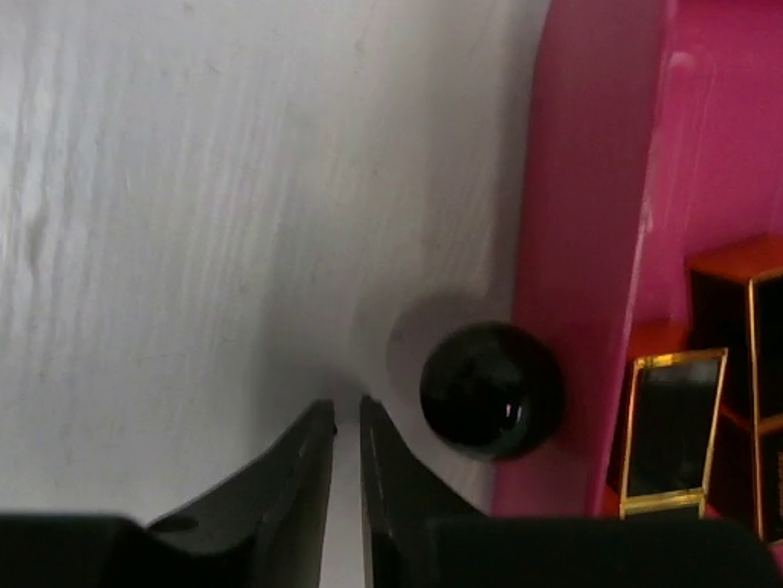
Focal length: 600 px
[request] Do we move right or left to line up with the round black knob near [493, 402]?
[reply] Right, that's it.
